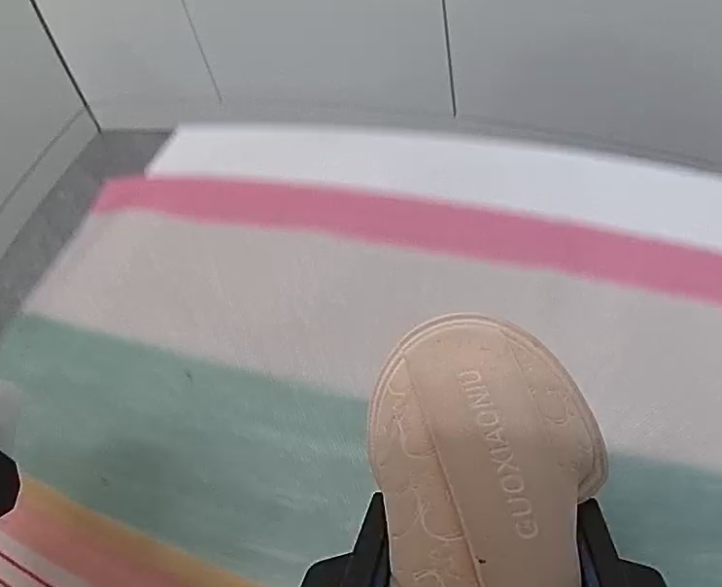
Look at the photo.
Of the point at [288, 171] and the point at [483, 503], the camera is closer to the point at [483, 503].
Taking depth into account, the point at [642, 82] and the point at [48, 137] are 46 in apart.
The distance between the lens and the point at [383, 148] is 13 in.
The depth at the point at [703, 71] is 26 in.
The distance from the camera to the point at [336, 384] is 10 in.
Measured from the camera, the point at [48, 137] is 46 in away.
The point at [642, 82] lies at roughly 29 in from the camera.
